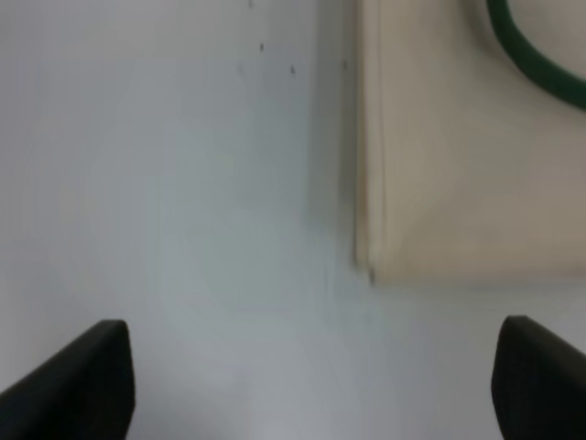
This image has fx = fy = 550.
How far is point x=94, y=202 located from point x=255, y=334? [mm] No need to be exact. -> 135
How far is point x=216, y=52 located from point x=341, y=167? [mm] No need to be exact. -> 108
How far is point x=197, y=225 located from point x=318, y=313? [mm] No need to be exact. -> 98
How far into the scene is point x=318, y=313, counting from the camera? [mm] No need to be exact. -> 367
